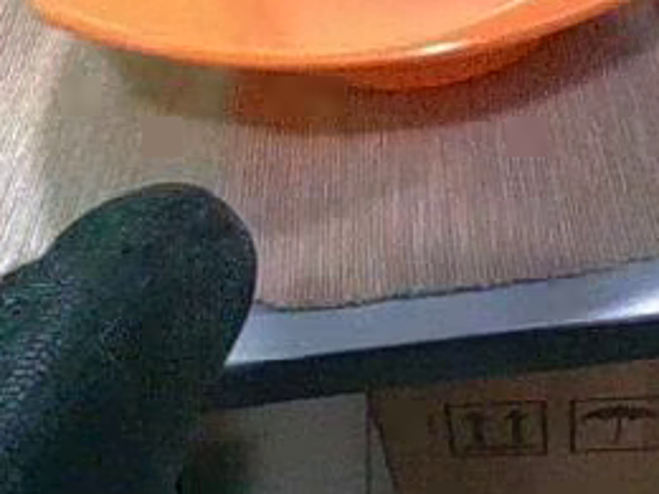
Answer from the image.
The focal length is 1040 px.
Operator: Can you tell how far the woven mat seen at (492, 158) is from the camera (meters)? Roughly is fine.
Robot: Its depth is about 0.26 meters.
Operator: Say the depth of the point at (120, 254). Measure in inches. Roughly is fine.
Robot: Its depth is about 3 inches.
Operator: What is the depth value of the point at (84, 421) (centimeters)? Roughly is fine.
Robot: It's 7 centimeters away.
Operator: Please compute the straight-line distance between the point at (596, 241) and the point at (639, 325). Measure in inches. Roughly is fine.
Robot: ~1 inch
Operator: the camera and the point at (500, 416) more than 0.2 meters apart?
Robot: yes
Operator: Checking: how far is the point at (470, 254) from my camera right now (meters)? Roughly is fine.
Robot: Estimated at 0.24 meters.
